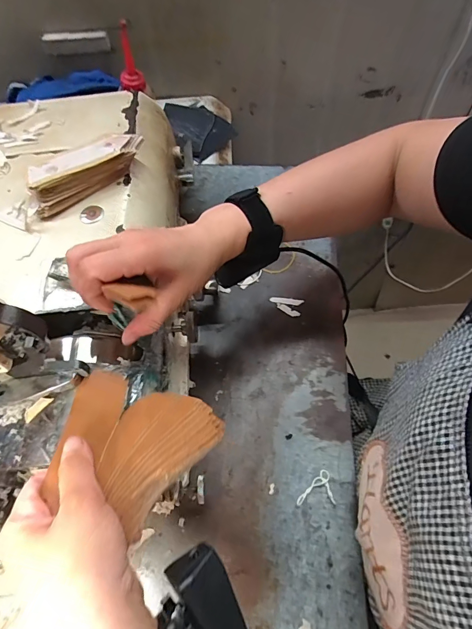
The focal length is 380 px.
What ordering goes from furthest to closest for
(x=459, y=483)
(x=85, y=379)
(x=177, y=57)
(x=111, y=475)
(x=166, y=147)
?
(x=177, y=57)
(x=166, y=147)
(x=85, y=379)
(x=111, y=475)
(x=459, y=483)

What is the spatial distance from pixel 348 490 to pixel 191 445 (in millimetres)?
211

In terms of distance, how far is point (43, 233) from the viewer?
0.38 meters

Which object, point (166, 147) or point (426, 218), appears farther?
point (166, 147)

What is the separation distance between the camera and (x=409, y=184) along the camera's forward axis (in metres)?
0.34

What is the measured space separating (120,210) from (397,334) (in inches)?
42.32

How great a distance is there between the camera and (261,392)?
1.403ft

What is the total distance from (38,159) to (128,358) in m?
0.28

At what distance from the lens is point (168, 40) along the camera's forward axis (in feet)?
1.93

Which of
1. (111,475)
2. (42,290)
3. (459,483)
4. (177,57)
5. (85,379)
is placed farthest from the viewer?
(177,57)

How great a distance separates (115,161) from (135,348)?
20.0 centimetres

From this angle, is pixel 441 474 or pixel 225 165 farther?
pixel 225 165

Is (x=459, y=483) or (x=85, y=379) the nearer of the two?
(x=459, y=483)

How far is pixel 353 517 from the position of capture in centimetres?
36.5

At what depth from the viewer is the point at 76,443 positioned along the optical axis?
24.9 cm

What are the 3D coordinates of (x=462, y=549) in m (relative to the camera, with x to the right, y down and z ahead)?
(0.113, 0.117, 0.188)

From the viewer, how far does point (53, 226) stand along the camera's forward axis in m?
0.38

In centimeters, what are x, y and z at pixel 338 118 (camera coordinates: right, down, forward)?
(19.0, -36.3, 69.7)

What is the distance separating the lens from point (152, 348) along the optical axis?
13.31 inches

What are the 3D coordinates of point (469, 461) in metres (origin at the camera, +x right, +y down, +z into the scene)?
(0.125, 0.079, 0.202)

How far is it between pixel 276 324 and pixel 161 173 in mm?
231

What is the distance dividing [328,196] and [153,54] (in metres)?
0.47

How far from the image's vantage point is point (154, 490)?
0.769 ft
